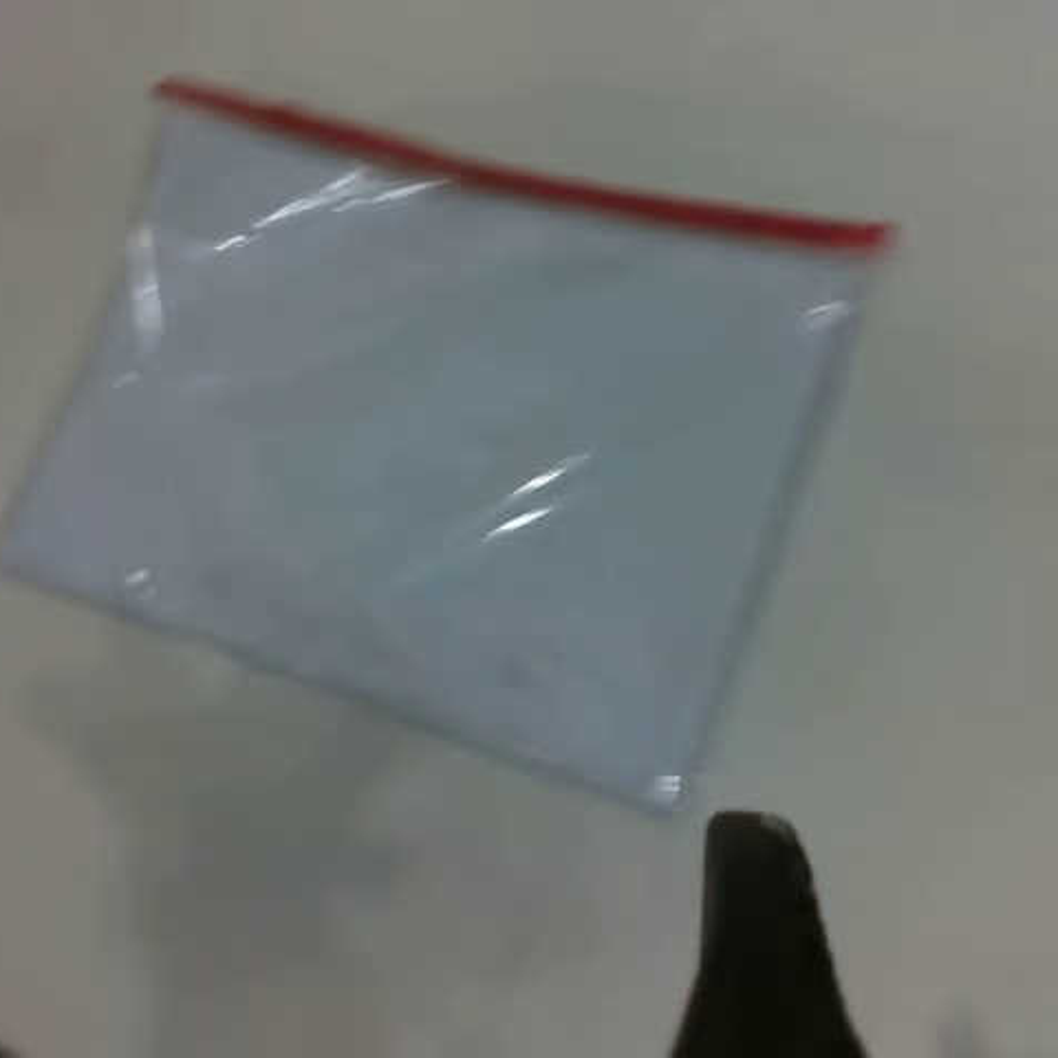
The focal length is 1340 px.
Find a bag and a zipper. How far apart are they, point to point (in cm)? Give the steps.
Bag: pixel (444, 444), depth ≈ 51.9 cm
Zipper: pixel (532, 181), depth ≈ 55.1 cm
Gap in the image plane ≈ 11.5 cm
Depth gap = 55.1 - 51.9 = 3.2 cm
Total distance = √(gap in the image plane² + depth gap²) = √(11.5² + 3.2²) = 11.9 cm
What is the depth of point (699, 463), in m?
0.486
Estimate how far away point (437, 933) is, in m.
0.453
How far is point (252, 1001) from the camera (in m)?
0.463
